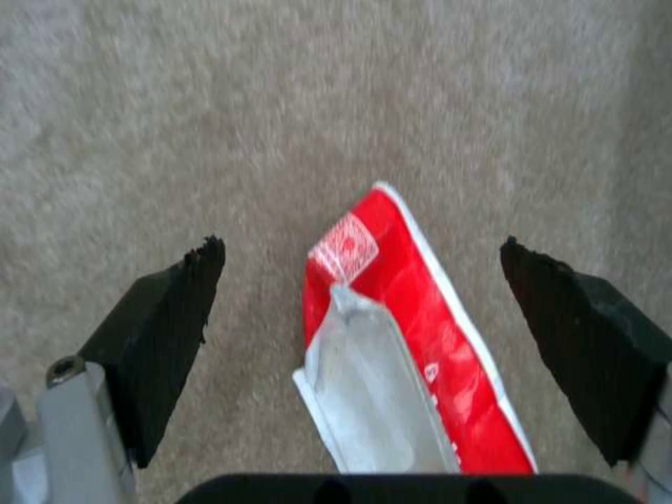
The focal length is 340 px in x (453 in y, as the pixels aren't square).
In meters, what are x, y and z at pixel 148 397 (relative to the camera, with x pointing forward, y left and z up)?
(0.078, 0.043, -0.025)

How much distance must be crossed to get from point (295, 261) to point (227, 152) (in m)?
0.062

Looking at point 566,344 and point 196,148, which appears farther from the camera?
point 196,148

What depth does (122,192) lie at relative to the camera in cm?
18.7

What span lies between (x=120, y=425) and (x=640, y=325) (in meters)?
0.118

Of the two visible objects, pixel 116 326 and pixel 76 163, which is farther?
pixel 76 163

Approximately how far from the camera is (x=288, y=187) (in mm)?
204

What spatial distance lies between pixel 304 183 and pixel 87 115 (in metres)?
0.124

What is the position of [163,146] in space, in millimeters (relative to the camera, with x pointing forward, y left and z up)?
(193, 99, 45)

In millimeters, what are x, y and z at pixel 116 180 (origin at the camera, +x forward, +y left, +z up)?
(187, 122, 30)

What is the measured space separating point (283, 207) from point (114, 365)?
139 mm

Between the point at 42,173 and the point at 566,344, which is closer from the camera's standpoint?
the point at 566,344

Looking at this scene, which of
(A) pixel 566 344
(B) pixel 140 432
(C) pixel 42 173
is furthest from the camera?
(C) pixel 42 173

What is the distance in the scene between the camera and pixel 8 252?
0.175 m

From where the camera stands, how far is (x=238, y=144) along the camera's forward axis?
0.201 m

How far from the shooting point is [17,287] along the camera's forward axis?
173mm

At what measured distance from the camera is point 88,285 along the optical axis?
6.96 inches

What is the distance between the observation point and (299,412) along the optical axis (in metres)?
0.187

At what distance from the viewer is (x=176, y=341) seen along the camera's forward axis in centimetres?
9.1

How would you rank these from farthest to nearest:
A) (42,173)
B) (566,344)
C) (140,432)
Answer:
(42,173), (566,344), (140,432)

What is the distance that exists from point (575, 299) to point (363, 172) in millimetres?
139

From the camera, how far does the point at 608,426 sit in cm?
8.2

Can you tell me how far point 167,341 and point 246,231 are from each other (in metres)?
0.112
